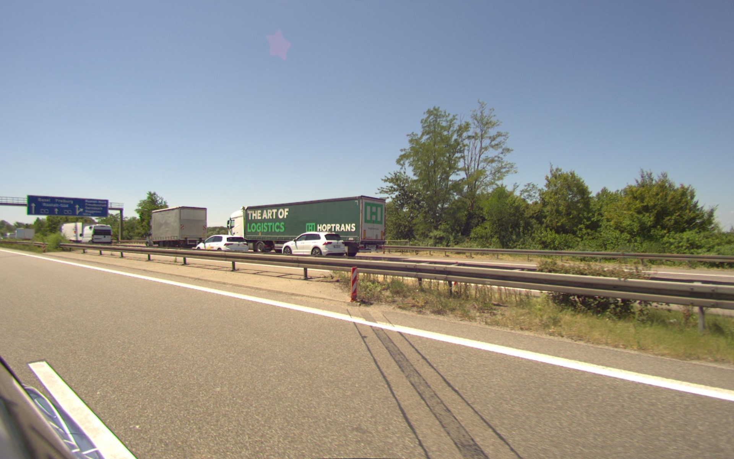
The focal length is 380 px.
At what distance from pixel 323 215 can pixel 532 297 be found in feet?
65.9

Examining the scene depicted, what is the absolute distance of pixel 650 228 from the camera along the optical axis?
23456 millimetres

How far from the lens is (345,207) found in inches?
1005

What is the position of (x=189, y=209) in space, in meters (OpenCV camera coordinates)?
(-14.55, -1.50, 32.18)

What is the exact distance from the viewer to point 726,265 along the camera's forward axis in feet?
66.6

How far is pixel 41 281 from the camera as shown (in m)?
12.1

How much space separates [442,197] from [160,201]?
63.7 metres

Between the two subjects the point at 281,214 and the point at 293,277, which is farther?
the point at 281,214

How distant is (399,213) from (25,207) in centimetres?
7645

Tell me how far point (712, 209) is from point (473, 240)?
15.0 m

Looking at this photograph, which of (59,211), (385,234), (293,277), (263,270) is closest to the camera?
(293,277)

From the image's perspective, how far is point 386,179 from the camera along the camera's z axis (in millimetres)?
36885

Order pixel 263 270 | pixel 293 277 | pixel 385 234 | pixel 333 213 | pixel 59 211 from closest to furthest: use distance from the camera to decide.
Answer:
1. pixel 293 277
2. pixel 263 270
3. pixel 385 234
4. pixel 333 213
5. pixel 59 211

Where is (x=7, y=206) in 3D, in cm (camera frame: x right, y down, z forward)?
(-6185, -363, 6657)

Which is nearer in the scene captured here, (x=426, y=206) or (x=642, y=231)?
(x=642, y=231)

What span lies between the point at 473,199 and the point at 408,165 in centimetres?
627

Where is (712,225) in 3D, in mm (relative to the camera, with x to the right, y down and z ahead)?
(21441, -168, 23268)

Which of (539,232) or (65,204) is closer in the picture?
(539,232)

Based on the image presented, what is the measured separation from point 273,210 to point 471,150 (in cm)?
1887

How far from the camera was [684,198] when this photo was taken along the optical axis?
23.2 meters

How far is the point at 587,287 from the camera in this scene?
19.6 ft

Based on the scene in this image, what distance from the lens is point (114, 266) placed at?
17178 millimetres

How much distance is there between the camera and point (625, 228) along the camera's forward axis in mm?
24462
